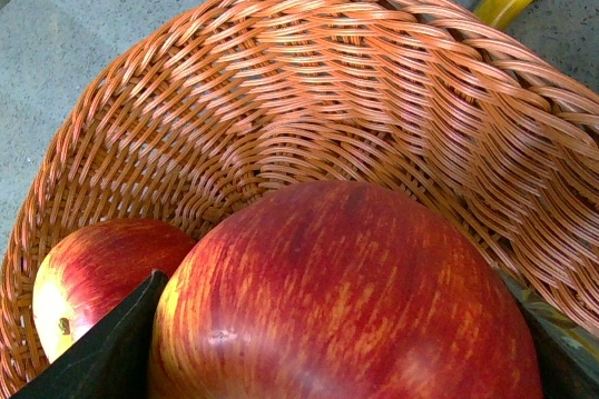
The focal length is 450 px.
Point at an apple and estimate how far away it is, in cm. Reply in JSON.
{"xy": [333, 322], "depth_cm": 6.4}
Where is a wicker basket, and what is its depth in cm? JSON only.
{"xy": [283, 81], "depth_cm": 21.3}
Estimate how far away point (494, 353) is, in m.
0.065
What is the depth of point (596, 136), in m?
0.120
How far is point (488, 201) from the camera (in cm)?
16.6
